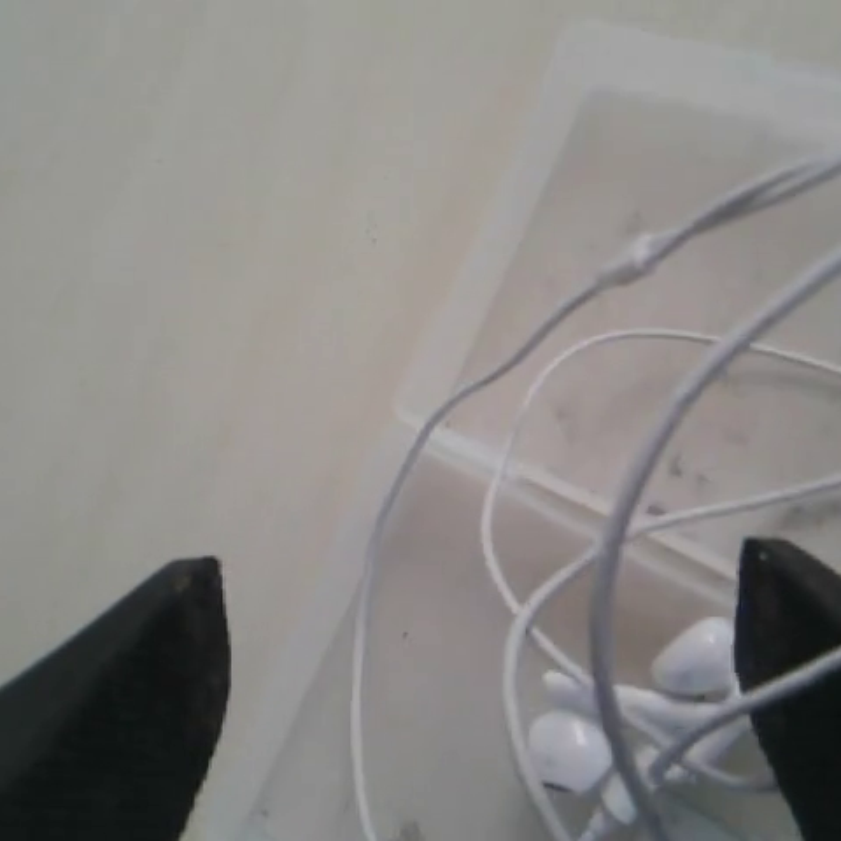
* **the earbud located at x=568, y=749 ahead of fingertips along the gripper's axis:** 0.027 m.
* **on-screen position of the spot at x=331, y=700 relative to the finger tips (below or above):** Below.
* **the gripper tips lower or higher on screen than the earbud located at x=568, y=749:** Higher.
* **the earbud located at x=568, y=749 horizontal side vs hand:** Right.
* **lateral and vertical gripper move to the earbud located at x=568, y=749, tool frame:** Right 0.018 m / down 0.050 m.
